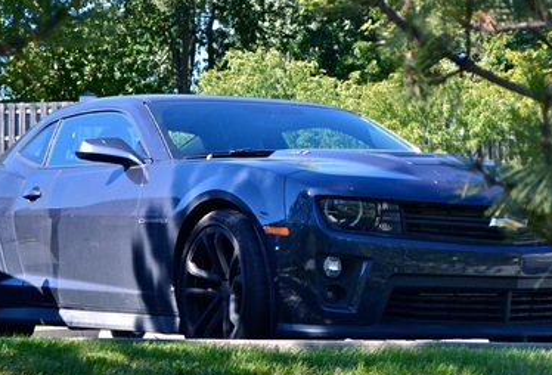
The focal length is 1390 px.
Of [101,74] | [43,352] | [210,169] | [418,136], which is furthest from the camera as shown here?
[101,74]

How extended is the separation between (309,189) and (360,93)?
761 inches

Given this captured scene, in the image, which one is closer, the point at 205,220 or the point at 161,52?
the point at 205,220

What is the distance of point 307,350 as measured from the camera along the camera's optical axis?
6363 millimetres

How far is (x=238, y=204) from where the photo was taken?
7.19 metres

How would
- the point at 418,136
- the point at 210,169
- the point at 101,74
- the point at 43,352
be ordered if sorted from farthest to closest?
the point at 101,74 > the point at 418,136 > the point at 210,169 > the point at 43,352

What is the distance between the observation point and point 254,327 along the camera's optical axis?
701 cm

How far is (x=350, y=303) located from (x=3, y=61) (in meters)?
3.90

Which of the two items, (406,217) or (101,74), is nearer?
(406,217)

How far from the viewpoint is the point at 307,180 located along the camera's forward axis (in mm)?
7055

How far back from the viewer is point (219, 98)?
8.63m

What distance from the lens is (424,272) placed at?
6.96m

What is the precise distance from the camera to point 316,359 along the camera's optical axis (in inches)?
241

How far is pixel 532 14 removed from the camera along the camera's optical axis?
10.4ft

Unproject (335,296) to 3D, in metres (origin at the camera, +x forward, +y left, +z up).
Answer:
(6.97, -0.30, -0.54)

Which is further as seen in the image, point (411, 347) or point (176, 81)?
point (176, 81)

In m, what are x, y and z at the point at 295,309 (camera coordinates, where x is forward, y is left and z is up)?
(6.96, -0.10, -0.61)

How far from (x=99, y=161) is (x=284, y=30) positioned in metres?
35.1

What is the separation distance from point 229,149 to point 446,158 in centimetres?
475

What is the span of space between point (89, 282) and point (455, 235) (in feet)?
7.61

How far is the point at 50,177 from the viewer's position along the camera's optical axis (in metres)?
8.83

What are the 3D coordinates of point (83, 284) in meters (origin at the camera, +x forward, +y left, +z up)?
(8.26, 1.14, -0.57)

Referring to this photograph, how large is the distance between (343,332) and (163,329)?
3.82ft
